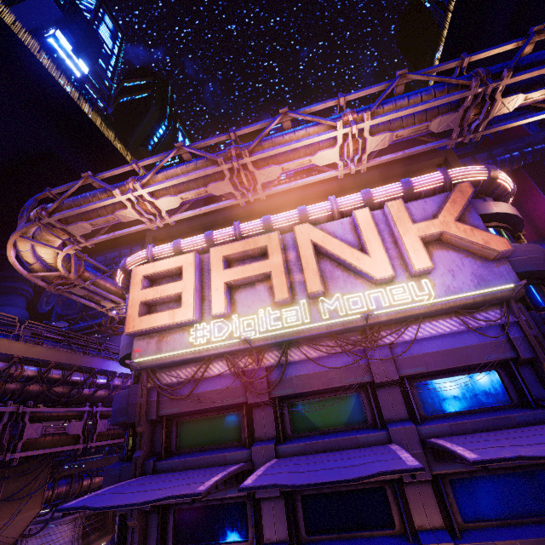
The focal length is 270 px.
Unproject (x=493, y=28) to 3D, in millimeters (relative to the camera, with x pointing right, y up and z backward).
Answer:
(40952, 45213, -50500)

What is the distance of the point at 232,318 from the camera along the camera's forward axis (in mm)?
11633

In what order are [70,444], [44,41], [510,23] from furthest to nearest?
[44,41] → [510,23] → [70,444]

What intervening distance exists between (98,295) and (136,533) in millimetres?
16713

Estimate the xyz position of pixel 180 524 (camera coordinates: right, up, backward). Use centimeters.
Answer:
(-349, -960, -1039)

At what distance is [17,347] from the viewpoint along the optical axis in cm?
1380

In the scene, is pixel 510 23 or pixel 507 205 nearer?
pixel 507 205

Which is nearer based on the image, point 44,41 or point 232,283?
point 232,283

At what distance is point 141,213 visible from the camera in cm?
1415

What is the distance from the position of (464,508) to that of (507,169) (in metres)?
52.2

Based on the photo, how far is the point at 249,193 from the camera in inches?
528

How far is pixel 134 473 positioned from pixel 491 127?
811 inches

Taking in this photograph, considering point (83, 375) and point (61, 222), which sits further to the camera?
point (83, 375)

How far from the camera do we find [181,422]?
12000mm

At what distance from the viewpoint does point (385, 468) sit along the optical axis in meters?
5.91

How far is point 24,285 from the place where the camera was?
4638cm

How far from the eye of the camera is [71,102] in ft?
189

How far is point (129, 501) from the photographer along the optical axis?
6625 mm

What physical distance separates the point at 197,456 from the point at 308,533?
15.4 feet

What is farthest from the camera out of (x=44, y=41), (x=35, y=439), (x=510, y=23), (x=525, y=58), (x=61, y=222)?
(x=44, y=41)

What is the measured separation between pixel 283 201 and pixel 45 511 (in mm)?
38725

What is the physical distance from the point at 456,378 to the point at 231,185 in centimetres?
1223

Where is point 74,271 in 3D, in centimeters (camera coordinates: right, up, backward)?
(-1275, 8, -1755)
